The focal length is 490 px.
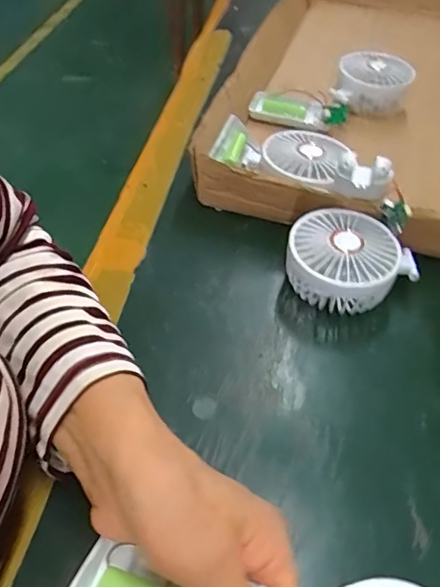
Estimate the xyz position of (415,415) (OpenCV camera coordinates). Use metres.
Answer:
(0.133, 0.083, 0.322)

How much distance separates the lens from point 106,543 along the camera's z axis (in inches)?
8.56

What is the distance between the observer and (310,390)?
0.337m

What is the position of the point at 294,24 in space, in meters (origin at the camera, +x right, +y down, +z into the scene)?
(0.110, -0.389, 0.760)

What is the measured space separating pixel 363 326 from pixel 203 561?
250 mm

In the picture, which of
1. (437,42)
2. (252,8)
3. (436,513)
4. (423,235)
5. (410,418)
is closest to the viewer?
(436,513)

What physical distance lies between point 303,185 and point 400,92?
23.8 centimetres

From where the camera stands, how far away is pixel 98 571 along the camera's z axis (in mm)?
212

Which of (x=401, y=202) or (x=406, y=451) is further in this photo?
(x=401, y=202)

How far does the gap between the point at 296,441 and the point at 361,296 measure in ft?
0.408

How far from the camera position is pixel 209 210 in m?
0.481

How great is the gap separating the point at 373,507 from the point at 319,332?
14.0 centimetres

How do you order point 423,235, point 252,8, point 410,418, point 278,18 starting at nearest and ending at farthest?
point 410,418, point 423,235, point 278,18, point 252,8

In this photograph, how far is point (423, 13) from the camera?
0.804 meters

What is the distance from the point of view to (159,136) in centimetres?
55.8

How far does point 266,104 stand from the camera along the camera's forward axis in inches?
22.91

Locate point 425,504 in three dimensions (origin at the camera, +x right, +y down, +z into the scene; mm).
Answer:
(125, 129, 282)

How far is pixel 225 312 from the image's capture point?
387 millimetres

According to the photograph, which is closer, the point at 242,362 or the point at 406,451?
the point at 406,451

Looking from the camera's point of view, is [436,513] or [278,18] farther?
[278,18]

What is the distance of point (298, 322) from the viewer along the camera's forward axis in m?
0.388

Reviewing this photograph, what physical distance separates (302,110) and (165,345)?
13.65 inches

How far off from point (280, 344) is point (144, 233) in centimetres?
16.5
